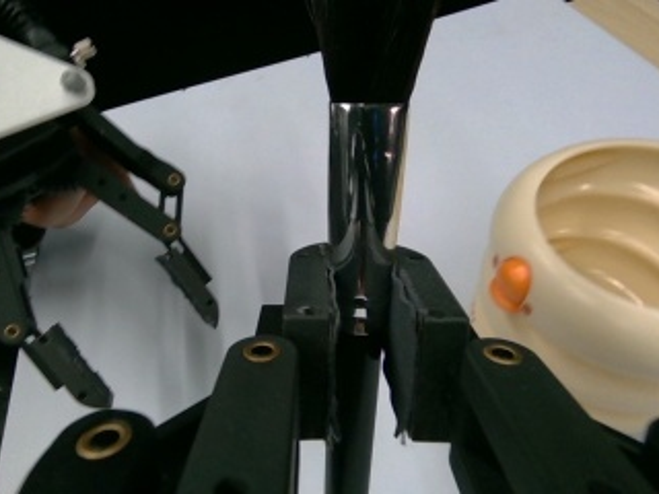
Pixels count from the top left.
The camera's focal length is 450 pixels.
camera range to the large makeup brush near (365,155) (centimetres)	8.2
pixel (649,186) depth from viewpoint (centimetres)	19.6
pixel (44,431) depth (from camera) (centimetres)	24.8
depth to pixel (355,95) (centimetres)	7.9
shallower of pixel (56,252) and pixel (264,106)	pixel (56,252)
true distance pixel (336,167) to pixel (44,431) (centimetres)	26.2
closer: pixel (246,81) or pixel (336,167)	pixel (336,167)
